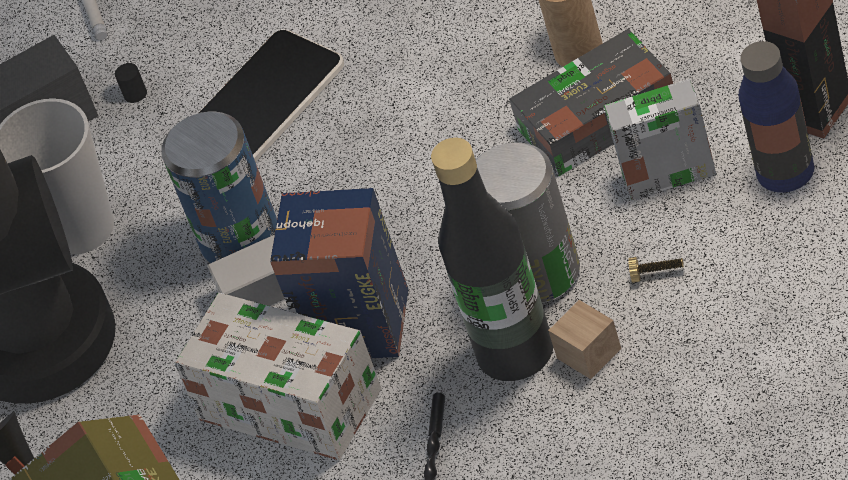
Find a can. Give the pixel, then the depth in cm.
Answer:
(218, 184), 285.6 cm

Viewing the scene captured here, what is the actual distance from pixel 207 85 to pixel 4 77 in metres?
0.167

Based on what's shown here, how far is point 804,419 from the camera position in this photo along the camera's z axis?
2.723m

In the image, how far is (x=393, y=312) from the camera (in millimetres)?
2833

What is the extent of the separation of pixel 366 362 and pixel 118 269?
271 mm

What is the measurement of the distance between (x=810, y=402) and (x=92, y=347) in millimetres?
563

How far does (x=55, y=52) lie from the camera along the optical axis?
304.8cm

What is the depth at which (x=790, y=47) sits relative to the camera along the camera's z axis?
2.821 m

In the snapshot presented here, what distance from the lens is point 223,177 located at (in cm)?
285.3

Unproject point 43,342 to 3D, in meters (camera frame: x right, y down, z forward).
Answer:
(-0.295, 0.079, 2.878)

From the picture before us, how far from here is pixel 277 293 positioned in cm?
289.7

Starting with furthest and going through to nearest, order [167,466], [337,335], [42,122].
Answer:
[42,122] → [337,335] → [167,466]

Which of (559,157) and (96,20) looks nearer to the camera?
(559,157)

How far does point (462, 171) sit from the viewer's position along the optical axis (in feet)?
8.679

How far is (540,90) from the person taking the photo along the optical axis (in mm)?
2933

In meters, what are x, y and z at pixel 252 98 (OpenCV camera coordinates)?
(-0.140, -0.116, 3.040)

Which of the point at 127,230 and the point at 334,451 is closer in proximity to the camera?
the point at 334,451

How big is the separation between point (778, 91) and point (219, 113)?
1.425 ft
